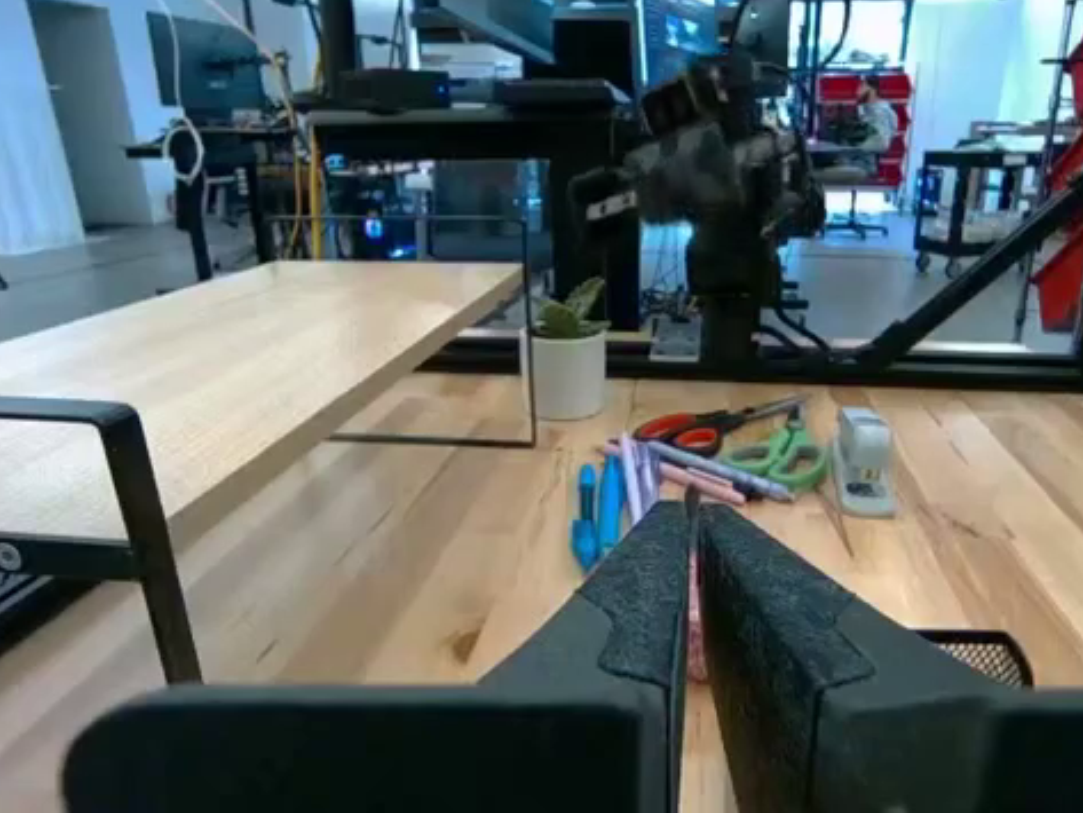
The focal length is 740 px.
Exceeds 4 in in width: the small potted plant?
[a] No
[b] Yes
Answer:
a
Along whichever side is longest, how long is the small potted plant?
[a] 8 in
[b] 4 in
Answer:
b
